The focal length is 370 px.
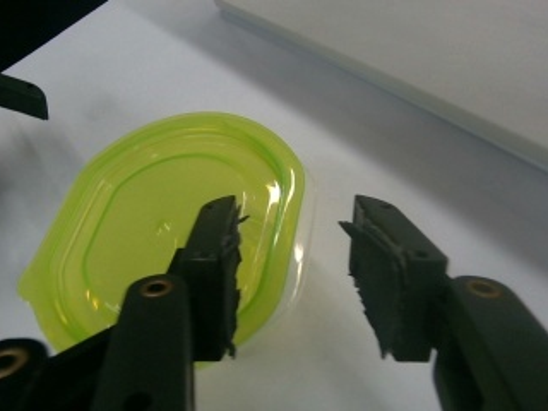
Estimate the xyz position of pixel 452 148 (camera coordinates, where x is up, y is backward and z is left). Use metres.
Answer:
(0.028, -0.185, -0.088)

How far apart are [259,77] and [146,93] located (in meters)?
0.089

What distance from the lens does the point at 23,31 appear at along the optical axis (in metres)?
0.922

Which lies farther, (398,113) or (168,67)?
(168,67)

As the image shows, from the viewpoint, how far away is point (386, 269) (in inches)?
3.19

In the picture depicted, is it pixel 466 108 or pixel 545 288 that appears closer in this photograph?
pixel 545 288

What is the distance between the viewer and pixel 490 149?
0.180 metres

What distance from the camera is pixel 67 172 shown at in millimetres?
255

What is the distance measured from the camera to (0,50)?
0.919 m

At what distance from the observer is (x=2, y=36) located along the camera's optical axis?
0.904m

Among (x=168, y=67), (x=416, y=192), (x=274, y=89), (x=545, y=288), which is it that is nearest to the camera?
(x=545, y=288)

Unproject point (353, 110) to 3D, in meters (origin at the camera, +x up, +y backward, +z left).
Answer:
(0.054, -0.214, -0.045)

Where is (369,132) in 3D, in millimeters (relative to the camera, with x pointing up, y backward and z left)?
(40, -204, -51)

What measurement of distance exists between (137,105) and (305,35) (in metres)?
0.130

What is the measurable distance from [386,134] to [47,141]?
0.809ft

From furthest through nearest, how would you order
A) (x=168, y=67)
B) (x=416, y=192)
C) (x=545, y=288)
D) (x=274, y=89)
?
1. (x=168, y=67)
2. (x=274, y=89)
3. (x=416, y=192)
4. (x=545, y=288)

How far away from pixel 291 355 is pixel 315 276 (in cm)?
3.6

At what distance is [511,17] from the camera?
0.199m

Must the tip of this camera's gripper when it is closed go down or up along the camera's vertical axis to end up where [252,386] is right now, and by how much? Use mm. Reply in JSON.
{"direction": "down", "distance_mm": 68}

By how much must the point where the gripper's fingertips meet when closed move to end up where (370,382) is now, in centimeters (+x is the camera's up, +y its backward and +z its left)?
(-6.0, -3.2, -3.2)

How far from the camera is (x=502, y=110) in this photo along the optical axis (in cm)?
17.2

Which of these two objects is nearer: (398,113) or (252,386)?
(252,386)

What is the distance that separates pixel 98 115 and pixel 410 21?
0.223 metres

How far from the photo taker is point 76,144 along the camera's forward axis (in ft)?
0.876

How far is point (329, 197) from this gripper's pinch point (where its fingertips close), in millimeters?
82

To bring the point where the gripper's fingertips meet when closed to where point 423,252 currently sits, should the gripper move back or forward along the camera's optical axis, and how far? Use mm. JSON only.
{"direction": "back", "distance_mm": 37}

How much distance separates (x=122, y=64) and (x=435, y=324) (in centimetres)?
31.0
